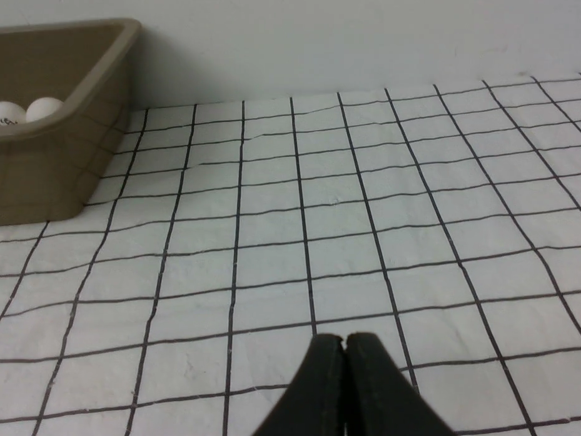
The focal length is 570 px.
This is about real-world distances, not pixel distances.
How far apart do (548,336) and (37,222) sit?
1.194 ft

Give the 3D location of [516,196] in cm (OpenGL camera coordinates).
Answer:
(16.3, 1.6, -40.0)

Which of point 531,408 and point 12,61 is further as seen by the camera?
point 12,61

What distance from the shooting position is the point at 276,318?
0.33 m

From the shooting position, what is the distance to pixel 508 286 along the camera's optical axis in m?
0.33

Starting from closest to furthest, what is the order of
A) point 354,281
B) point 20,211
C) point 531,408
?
point 531,408 → point 354,281 → point 20,211

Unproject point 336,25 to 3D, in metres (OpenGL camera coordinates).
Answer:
(0.043, 0.181, -0.538)

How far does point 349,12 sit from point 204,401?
1.265ft

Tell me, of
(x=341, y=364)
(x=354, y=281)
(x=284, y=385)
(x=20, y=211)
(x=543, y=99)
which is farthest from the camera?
(x=543, y=99)

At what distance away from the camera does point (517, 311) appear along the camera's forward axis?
31.2cm

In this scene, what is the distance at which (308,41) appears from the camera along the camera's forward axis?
548 mm

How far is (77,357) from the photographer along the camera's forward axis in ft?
1.06

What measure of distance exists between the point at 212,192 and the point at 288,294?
0.454 ft

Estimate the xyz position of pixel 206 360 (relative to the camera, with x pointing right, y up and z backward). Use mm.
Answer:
(-45, -78, -311)

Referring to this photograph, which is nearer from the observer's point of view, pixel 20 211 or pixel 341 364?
pixel 341 364

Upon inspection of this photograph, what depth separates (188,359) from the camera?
0.31 m

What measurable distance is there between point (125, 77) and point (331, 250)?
26.9 centimetres

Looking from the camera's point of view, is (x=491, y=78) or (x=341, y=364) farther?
(x=491, y=78)

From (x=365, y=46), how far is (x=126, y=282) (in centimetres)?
32.4

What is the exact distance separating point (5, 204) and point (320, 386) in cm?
39.6

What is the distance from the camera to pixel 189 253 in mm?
390

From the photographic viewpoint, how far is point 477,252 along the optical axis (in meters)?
0.36

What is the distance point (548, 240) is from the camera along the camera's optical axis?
35.7 cm
